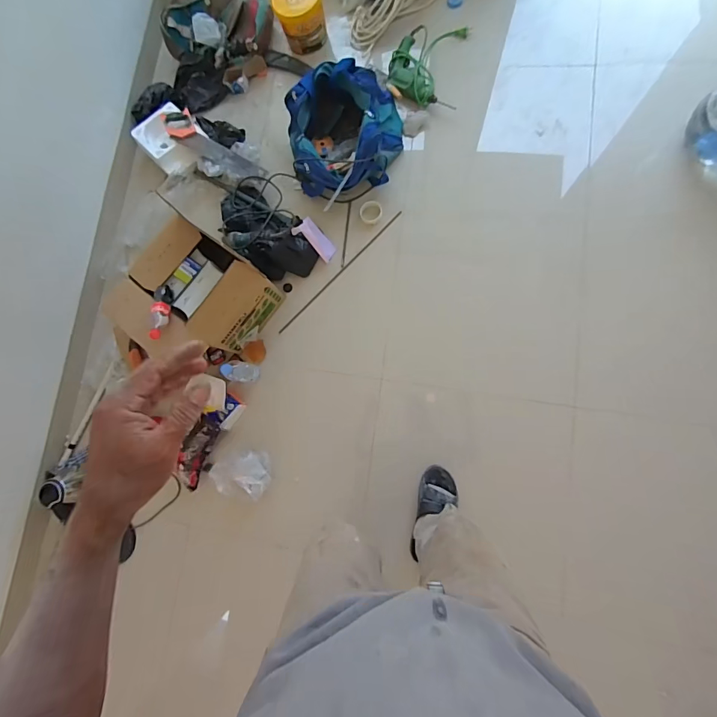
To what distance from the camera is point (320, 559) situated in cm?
76.2

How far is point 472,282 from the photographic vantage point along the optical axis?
150.1 cm

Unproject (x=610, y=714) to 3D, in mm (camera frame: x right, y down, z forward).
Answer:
(640, 912, 1192)

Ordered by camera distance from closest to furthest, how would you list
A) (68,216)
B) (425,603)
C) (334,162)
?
1. (425,603)
2. (334,162)
3. (68,216)

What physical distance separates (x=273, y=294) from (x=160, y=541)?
93.7 cm

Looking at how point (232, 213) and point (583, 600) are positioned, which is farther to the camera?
point (232, 213)

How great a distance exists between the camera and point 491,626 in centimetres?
50.4

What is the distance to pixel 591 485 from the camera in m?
1.254

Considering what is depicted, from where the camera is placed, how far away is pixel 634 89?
55.21 inches

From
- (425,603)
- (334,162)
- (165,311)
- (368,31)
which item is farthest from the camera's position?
(368,31)

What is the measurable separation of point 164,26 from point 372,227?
1.162 meters

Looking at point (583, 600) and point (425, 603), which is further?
point (583, 600)

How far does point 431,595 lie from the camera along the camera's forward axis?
19.63 inches

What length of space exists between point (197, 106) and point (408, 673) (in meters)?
1.843

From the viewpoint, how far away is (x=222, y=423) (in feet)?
4.487

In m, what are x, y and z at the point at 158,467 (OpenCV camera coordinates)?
(-0.162, 0.087, 0.326)

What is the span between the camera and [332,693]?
0.336 m

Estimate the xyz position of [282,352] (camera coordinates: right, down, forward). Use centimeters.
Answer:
(-27.8, -2.7, 145.0)

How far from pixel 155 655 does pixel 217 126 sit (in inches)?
72.75

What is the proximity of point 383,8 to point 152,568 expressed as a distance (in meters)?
2.142

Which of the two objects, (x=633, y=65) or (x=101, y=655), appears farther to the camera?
(x=633, y=65)

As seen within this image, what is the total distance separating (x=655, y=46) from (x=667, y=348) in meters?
1.032

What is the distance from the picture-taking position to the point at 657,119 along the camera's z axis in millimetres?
1520
